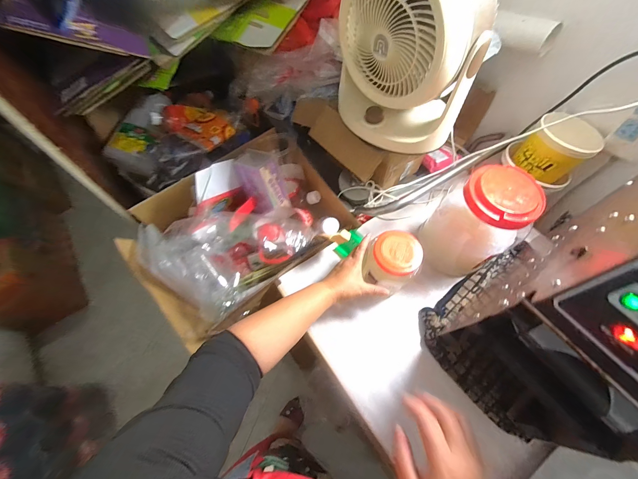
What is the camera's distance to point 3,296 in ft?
3.359

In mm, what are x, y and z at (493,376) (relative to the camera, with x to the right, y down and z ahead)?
(333, 262, 515)

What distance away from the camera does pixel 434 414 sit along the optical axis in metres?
0.290

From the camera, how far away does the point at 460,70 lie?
39.6 centimetres

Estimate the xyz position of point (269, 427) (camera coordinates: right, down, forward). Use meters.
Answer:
(-0.201, 0.762, 1.096)

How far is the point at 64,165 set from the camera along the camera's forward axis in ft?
1.684

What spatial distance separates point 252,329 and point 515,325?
1.173ft

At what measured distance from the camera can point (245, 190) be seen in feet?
2.169

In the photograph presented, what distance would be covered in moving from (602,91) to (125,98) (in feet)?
3.643

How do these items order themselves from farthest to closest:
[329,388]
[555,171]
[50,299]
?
[50,299] → [329,388] → [555,171]

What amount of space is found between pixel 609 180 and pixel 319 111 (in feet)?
2.126

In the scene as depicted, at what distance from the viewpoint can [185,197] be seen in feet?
2.003

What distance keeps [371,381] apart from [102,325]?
1468mm

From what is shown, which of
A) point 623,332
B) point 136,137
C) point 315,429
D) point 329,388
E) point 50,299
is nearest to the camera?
point 623,332

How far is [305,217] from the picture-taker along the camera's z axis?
63.8 cm

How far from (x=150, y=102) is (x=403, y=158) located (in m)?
0.759

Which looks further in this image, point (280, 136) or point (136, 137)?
point (136, 137)

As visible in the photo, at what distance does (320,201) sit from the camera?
704 millimetres

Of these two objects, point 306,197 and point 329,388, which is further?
point 329,388

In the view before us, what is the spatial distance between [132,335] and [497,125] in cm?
168.1

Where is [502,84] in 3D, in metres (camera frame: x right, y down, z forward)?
(0.447, -0.379, 0.659)

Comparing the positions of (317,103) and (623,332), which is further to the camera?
(317,103)

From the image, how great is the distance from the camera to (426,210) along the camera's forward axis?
0.681m
